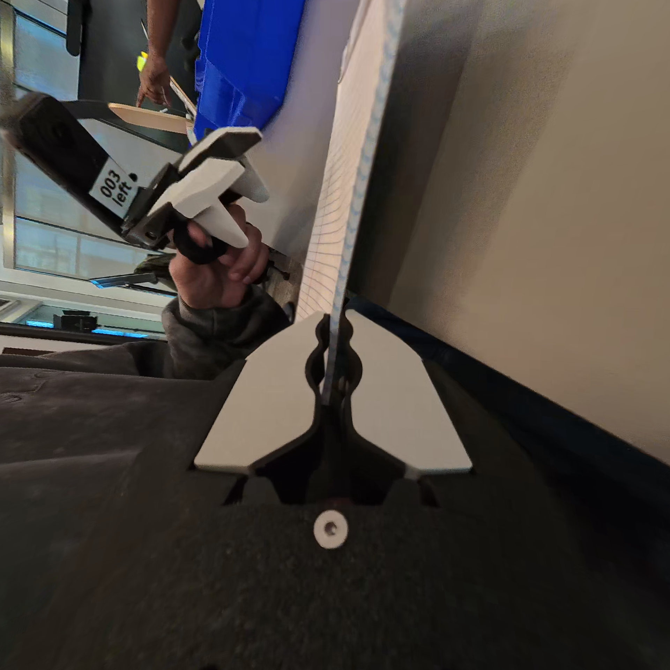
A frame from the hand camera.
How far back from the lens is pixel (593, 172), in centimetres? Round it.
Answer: The camera is 8 centimetres from pixel (593, 172).
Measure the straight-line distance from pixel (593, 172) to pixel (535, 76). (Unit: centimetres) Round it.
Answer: It comes to 5 centimetres.
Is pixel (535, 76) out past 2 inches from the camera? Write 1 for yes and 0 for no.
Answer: 1
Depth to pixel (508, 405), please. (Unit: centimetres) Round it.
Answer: Pixel (508, 405) sits about 10 centimetres away.
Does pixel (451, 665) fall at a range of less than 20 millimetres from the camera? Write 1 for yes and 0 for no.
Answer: 0
